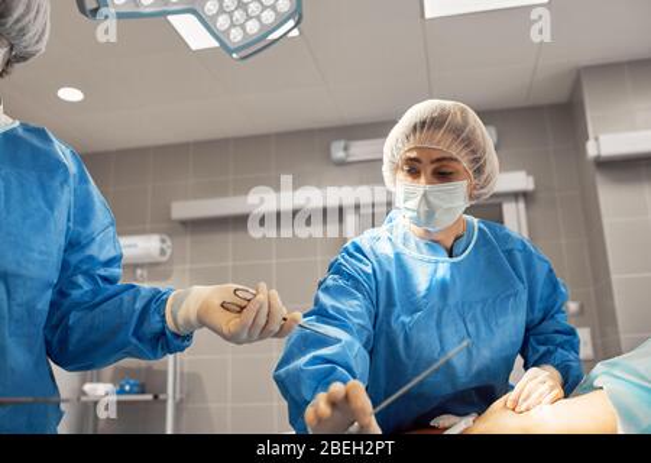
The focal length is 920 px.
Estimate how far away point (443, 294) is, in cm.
180.5
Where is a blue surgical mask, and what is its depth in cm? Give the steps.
Pixel: (433, 203)
Edge pixels: (397, 203), (469, 203)
Size in pixels = 469 - 397 = 72 px
Real size ≈ 14.8 cm
Distance = focal length * real size / size in pixels = 920 * 14.8 / 72 = 189.1 cm
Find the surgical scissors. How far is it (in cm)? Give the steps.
Pixel: (252, 297)
Edge pixels: (224, 301), (340, 339)
Size in pixels = sqrt((340 - 224)^2 + (339 - 301)^2) = 122 px
Real size ≈ 19.3 cm
Distance = focal length * real size / size in pixels = 920 * 19.3 / 122 = 145.5 cm
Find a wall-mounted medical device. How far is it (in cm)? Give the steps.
Pixel: (372, 148)
Edge pixels: (330, 154), (496, 133)
Size in pixels = sqrt((496 - 330)^2 + (154 - 133)^2) = 167 px
Real size ≈ 61.6 cm
Distance = focal length * real size / size in pixels = 920 * 61.6 / 167 = 339.4 cm
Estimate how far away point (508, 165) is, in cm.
376.3
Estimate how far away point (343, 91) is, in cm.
339.3
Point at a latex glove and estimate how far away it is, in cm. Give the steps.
Pixel: (226, 319)
Edge pixels: (167, 307), (301, 319)
Size in pixels = sqrt((301 - 167)^2 + (319 - 307)^2) = 135 px
Real size ≈ 21.3 cm
Distance = focal length * real size / size in pixels = 920 * 21.3 / 135 = 145.2 cm
